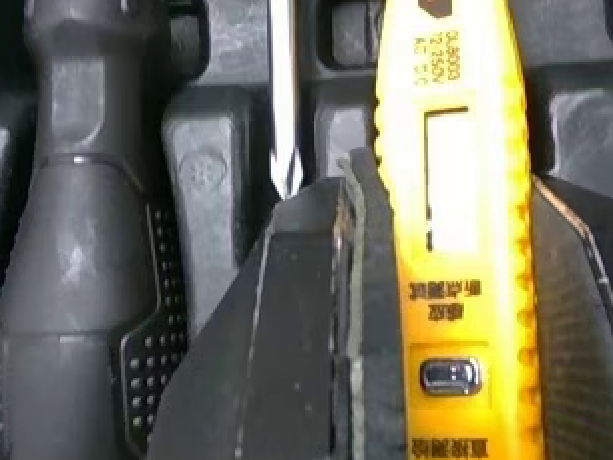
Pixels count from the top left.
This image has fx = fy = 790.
What distance is the screwdrivers seen at (x=85, y=254) from the camera at, in inches? Format: JSON
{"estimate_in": 4.3}
how far away is the yellow tester pen seen at (x=447, y=73) from the screwdrivers seen at (x=85, y=254)
I need it in inches. Format: JSON
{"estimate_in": 2.1}
What's the depth to the yellow tester pen seen at (x=447, y=73), in inches? Format: JSON
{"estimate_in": 3.8}
Work out how far the point at (x=521, y=203) is from the camera's viewpoint. I need it in inches. Format: JSON
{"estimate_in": 3.7}
Is the point at (x=519, y=27) less than 9.7 inches from the camera? Format: JSON
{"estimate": true}
I'd like to know the distance between the point at (x=607, y=25) and the point at (x=507, y=454). I need it in inches. Format: JSON
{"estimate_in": 2.5}
